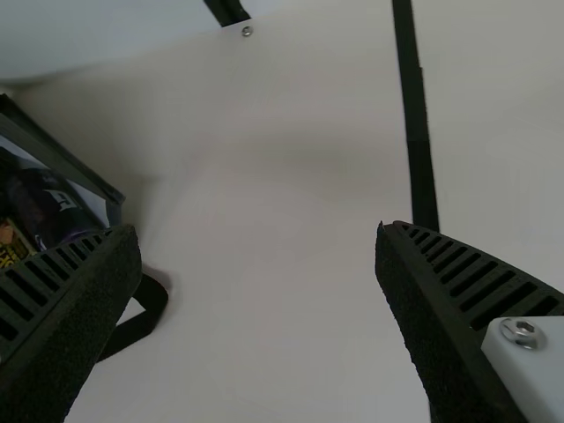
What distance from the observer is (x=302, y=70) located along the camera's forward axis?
1.167ft

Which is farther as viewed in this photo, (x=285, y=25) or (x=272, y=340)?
(x=285, y=25)

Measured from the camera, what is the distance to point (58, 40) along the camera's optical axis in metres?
0.442

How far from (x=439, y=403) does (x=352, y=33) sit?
35.2 cm

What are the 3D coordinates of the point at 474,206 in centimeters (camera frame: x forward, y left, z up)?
(26.6, -14.8, 0.3)

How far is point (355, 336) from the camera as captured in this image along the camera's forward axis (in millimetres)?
272

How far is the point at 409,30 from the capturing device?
324 mm

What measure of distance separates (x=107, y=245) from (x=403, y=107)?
280 mm

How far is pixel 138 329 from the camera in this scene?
34.3 cm

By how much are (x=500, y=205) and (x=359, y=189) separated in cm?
10.7

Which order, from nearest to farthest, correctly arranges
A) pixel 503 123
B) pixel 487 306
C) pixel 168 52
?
pixel 487 306 < pixel 503 123 < pixel 168 52

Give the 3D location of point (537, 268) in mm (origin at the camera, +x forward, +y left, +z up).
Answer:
(242, -180, -41)

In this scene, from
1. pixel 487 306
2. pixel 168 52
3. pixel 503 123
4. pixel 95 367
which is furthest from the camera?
pixel 168 52

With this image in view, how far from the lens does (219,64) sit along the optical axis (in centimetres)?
39.9

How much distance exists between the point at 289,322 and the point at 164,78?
328mm

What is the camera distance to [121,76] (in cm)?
45.8

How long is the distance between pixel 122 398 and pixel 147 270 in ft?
0.407

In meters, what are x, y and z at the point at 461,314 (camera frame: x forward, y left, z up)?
(0.072, -0.037, -0.022)

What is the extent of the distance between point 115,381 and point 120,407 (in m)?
0.025

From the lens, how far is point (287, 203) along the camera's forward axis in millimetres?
323

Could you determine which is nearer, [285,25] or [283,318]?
[283,318]

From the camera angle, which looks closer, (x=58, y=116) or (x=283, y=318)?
(x=283, y=318)

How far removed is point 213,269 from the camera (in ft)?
1.091
